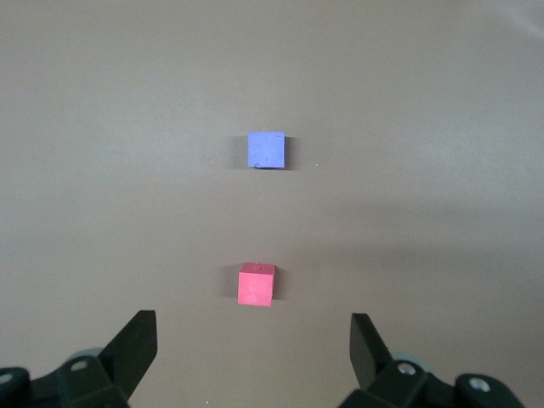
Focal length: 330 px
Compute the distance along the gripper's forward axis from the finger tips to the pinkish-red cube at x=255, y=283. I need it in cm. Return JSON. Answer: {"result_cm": 40.7}
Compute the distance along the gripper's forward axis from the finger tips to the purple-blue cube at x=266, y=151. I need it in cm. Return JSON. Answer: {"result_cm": 40.0}
